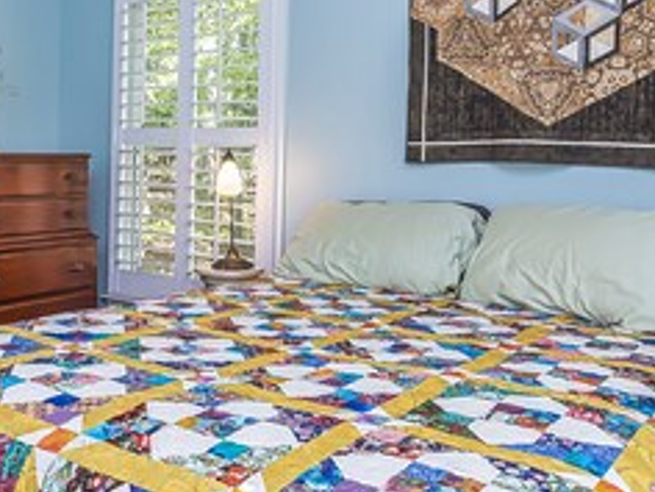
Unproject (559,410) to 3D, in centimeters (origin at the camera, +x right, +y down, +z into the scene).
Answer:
(40, 28, 148)

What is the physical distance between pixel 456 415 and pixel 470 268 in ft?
3.71

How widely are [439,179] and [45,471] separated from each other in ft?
6.59

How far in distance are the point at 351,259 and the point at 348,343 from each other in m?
0.79

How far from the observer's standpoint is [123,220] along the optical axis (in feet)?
12.7

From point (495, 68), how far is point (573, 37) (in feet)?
0.90

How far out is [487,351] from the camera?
1915 mm

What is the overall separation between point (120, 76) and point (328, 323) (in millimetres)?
2173

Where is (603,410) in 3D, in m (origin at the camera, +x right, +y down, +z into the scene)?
(0.47, 0.28, 1.49)

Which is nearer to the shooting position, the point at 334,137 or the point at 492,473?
the point at 492,473

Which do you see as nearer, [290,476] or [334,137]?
[290,476]

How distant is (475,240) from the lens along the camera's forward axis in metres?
2.68

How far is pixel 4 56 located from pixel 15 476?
303 cm

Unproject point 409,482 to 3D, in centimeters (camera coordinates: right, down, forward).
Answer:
(11, 32, 116)

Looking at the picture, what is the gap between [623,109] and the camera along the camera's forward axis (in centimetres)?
260

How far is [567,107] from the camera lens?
269 centimetres

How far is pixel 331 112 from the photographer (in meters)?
3.24

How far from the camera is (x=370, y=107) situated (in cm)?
314

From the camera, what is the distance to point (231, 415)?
4.58 ft

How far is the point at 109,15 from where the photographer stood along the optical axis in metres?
3.88
